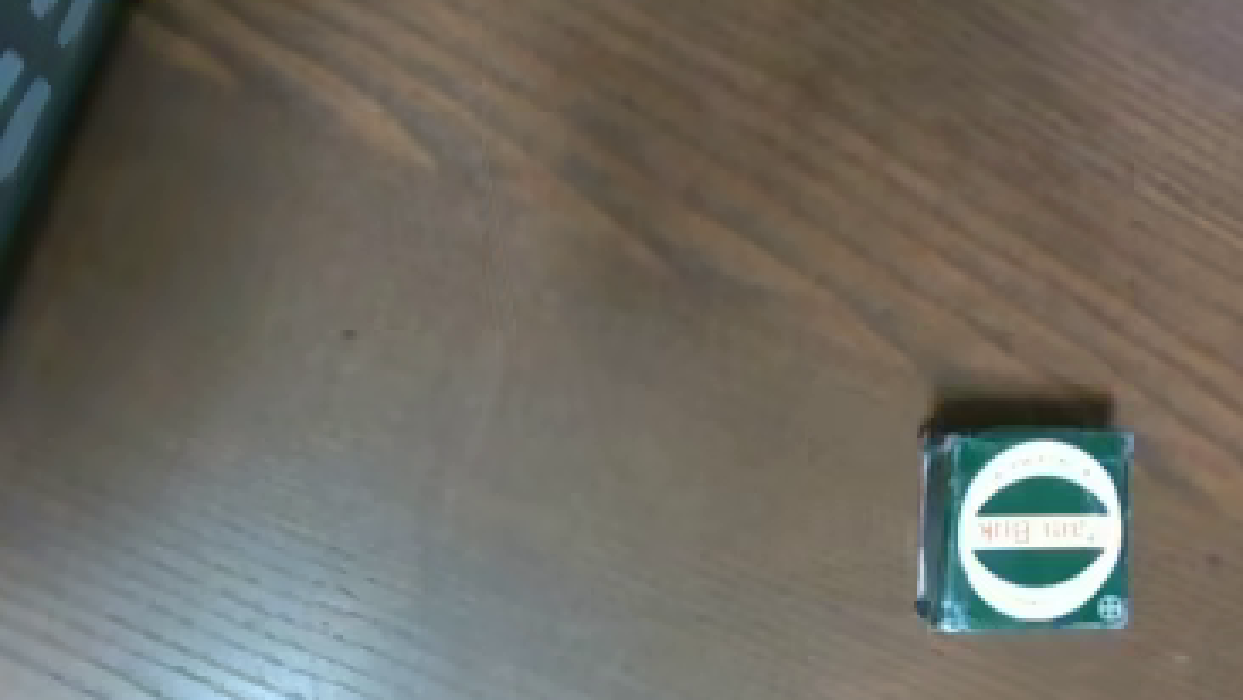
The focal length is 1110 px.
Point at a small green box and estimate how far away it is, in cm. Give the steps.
Position in the image: (1027, 487)
Endpoints: (922, 530), (1125, 530)
Span in pixels = 1125 - 922 = 203 px
True span ≈ 6.6 cm
Distance from the camera = focal length × true span / span in pixels = 1110 × 6.6 / 203 = 36.1 cm
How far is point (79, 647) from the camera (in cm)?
32.1
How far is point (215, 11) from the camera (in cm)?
31.7
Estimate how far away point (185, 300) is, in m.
0.320
